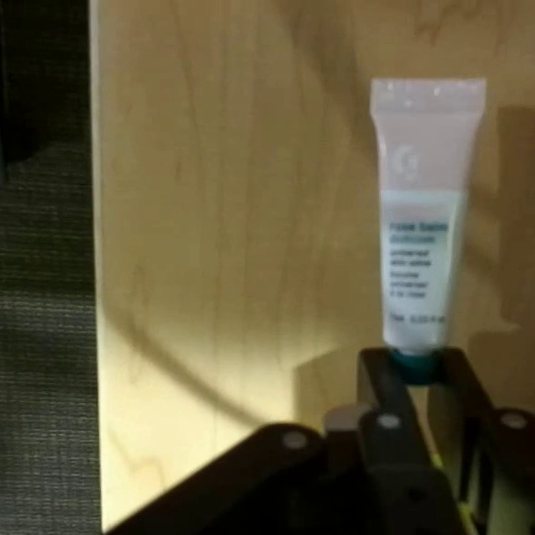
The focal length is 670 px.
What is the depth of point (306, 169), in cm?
18.1
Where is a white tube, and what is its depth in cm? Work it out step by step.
Pixel: (426, 221)
Edges: (428, 80), (428, 351)
Span in the image = 351 - 80 = 271 px
True span ≈ 6.0 cm
Distance from the camera = focal length · true span / span in the image = 670 · 6.0 / 271 = 14.8 cm
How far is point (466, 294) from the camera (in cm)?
19.5
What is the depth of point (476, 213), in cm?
18.7
